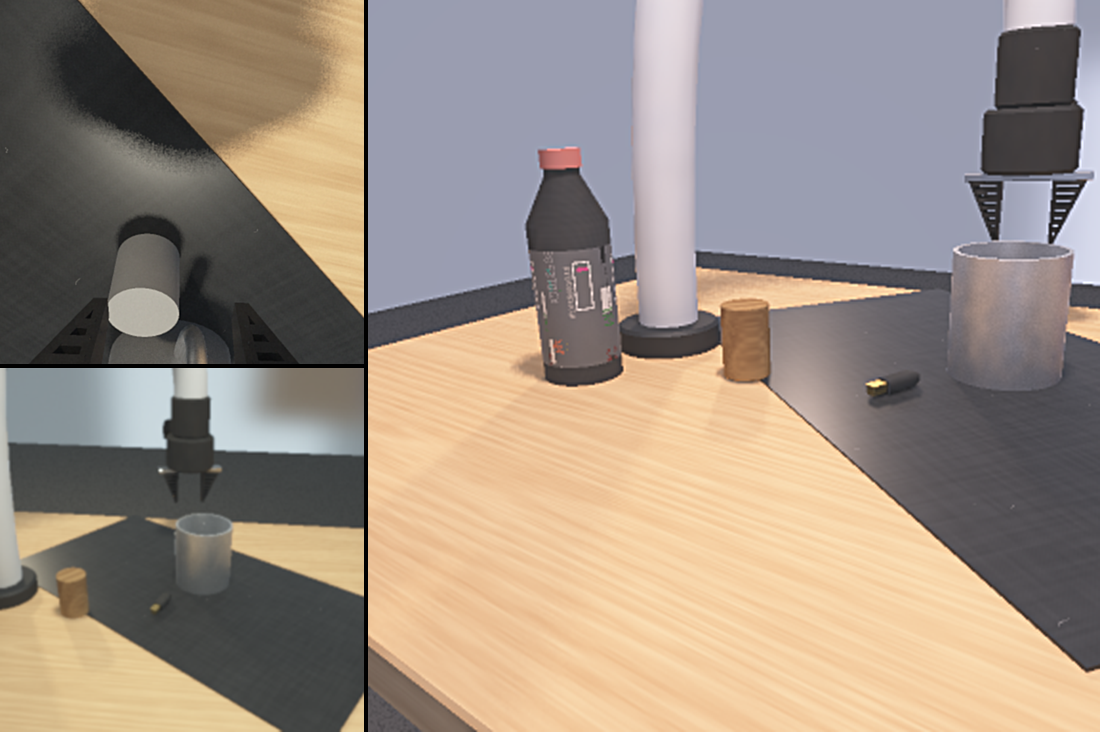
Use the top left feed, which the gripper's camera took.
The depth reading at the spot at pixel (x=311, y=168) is 185 millimetres.
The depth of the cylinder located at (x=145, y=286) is 173 millimetres.
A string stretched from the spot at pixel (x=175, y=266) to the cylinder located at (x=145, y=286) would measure 26 millimetres.
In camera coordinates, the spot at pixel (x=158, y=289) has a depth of 174 millimetres.
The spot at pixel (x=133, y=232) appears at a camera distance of 203 millimetres.
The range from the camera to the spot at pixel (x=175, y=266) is 196 millimetres.
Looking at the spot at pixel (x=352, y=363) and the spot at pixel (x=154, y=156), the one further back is the spot at pixel (x=352, y=363).
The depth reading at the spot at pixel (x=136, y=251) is 193 millimetres.
